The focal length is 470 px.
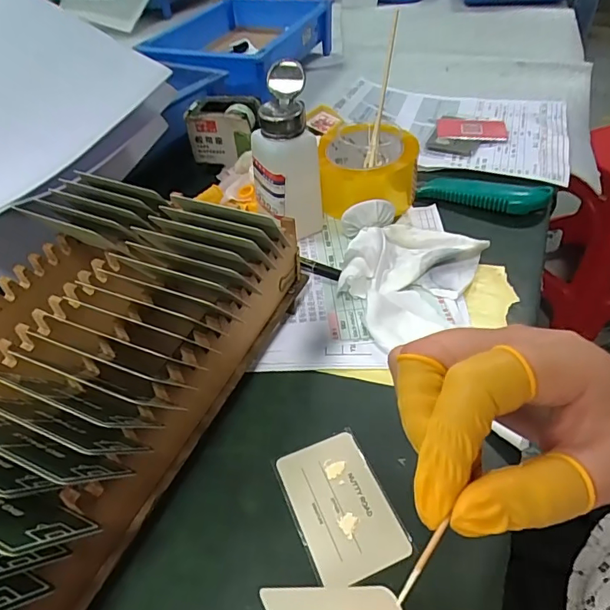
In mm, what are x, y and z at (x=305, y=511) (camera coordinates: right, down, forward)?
(0, 126, 286)

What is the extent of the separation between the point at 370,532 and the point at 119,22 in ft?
3.390

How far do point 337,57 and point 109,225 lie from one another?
23.29 inches

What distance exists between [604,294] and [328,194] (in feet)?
3.423

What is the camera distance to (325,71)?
2.534 feet

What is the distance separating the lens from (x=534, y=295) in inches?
15.94

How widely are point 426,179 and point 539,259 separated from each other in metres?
0.162

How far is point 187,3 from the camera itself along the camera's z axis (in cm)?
99.2

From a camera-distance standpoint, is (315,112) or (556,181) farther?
(315,112)

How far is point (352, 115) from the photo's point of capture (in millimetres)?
587

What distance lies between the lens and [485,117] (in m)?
0.634

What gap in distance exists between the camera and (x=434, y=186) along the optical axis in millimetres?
521

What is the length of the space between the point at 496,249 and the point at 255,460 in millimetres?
299

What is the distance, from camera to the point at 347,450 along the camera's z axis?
0.313 metres

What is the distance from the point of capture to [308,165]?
1.455ft

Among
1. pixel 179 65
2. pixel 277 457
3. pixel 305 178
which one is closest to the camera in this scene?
pixel 277 457

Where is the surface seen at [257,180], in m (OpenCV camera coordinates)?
(-0.046, -0.119, 0.449)

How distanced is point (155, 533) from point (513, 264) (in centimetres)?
36.3

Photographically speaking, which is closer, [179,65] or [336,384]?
[336,384]

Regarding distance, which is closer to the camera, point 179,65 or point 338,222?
point 338,222

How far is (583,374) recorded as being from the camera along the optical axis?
0.164 metres

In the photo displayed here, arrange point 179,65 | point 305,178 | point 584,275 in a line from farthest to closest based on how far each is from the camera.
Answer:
point 584,275 > point 179,65 > point 305,178

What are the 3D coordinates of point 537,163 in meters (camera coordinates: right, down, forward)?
(0.267, -0.163, 0.542)
